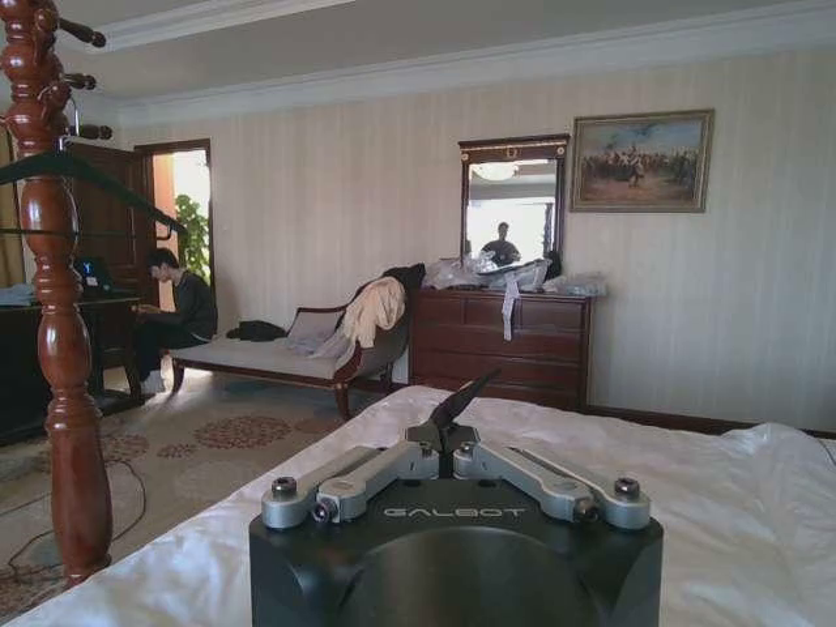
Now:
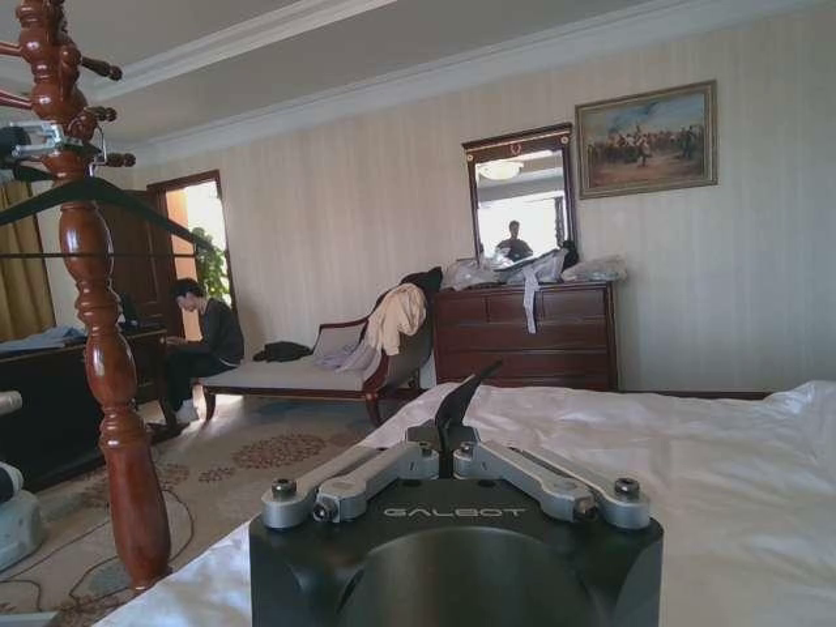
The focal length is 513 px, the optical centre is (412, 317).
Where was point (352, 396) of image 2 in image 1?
[322, 384]
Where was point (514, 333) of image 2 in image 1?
[489, 338]
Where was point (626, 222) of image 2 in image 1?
[612, 240]
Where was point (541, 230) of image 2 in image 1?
[530, 233]
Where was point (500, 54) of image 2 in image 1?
[507, 56]
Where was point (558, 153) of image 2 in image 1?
[553, 162]
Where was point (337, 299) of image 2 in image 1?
[317, 284]
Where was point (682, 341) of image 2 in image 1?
[653, 363]
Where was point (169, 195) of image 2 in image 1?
[156, 158]
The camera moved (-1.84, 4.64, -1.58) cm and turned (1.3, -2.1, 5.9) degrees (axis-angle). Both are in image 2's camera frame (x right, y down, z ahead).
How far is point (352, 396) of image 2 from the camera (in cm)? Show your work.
Match in image 1: (322, 384)
Lens distortion: small
Without the rotation = (322, 384) rotated by (-1.3, 2.1, -5.9) degrees = (349, 403)
Disparity in y = 403 - 396 = 7 px, too small to triangulate
Depth by eye ≈ 352.2 cm
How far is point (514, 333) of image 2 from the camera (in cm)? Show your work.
Match in image 1: (489, 338)
Lens distortion: small
Without the rotation = (489, 338) rotated by (-1.3, 2.1, -5.9) degrees = (511, 341)
Disparity in y = 341 - 333 = 8 px, too small to triangulate
Depth by eye ≈ 325.9 cm
